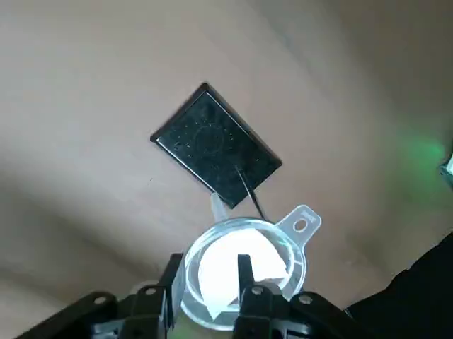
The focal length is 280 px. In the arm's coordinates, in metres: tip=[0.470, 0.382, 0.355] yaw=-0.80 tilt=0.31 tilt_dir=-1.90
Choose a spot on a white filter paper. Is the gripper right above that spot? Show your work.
White filter paper: at (218, 279)
Spot straight below the gripper: (209, 244)
Error right in the picture ≈ 0.004 m
Error up in the picture ≈ -0.023 m
Picture right, in the arm's axes = (cos(yaw), sin(yaw)) = (cos(-0.80), sin(-0.80)) = (0.697, -0.717)
Picture up, in the arm's axes = (-sin(yaw), cos(yaw)) = (0.717, 0.697)
Move = error right * picture right + error up * picture up = 0.004 * (0.697, -0.717) + (-0.023) * (0.717, 0.697) = (-0.014, -0.019) m
Goal = tip + move = (0.470, 0.382) + (-0.014, -0.019) = (0.456, 0.363) m
Length of the move = sqrt((-0.014)^2 + (-0.019)^2) = 0.024 m
Lined up (within 0.02 m)? 0.024 >= 0.02, so no
